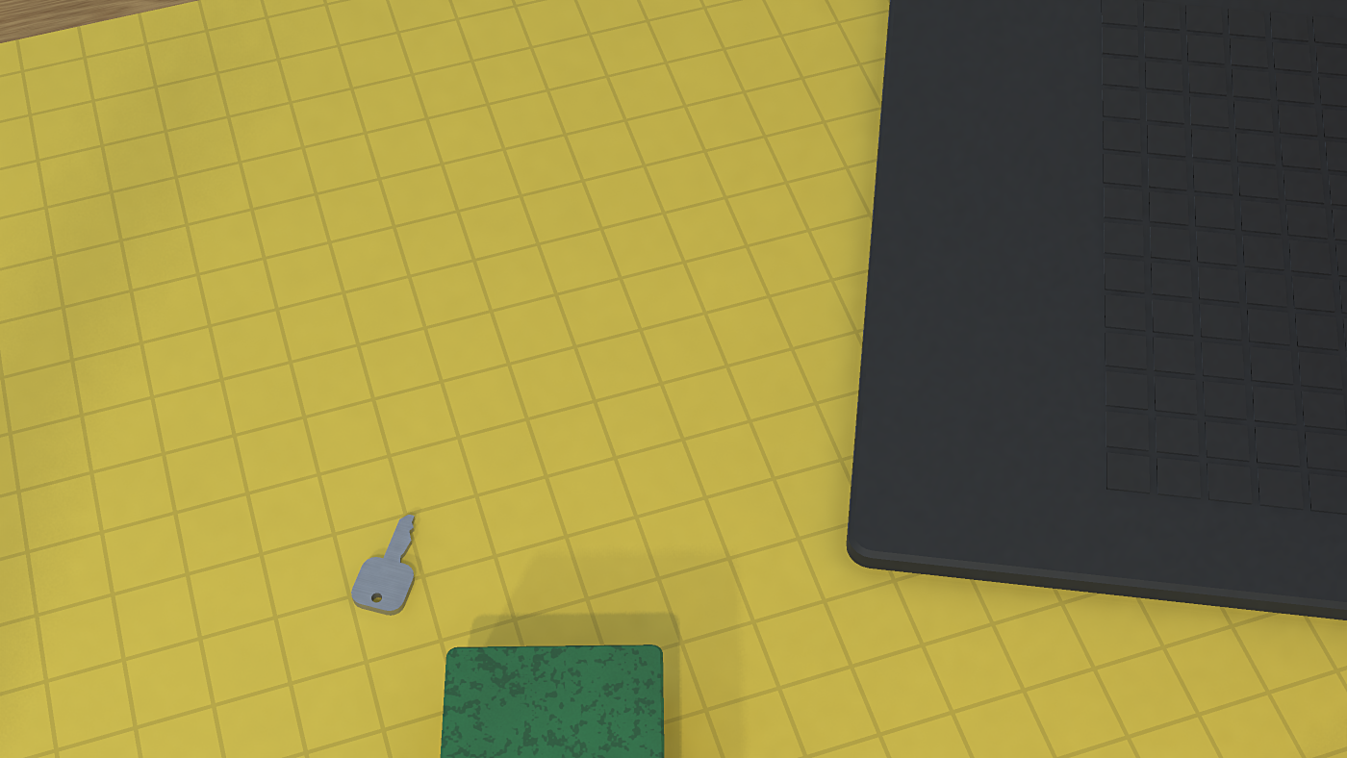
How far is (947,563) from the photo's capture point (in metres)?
0.681

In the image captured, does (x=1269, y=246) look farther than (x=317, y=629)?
Yes

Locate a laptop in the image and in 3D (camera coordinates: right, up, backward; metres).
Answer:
[1110,301], at (0.177, 0.031, -0.747)

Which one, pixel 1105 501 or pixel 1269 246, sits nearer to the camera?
pixel 1105 501

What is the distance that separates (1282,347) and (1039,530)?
0.135m

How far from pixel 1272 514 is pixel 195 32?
0.515m

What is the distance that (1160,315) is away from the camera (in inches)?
29.25

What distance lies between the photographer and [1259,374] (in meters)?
0.727

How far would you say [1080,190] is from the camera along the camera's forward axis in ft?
2.561

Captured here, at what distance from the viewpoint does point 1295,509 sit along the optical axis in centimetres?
69.3

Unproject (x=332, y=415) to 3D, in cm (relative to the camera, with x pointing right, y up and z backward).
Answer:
(-13.5, -1.4, -73.0)

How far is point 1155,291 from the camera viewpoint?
2.459 ft

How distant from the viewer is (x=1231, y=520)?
0.690m

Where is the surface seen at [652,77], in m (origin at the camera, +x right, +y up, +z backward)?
(-0.009, 0.136, -0.833)

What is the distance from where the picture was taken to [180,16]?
85.3 cm

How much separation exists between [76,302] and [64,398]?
4.8 cm

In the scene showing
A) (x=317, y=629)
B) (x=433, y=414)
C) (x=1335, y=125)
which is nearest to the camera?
(x=317, y=629)

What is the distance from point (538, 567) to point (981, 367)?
0.192 m
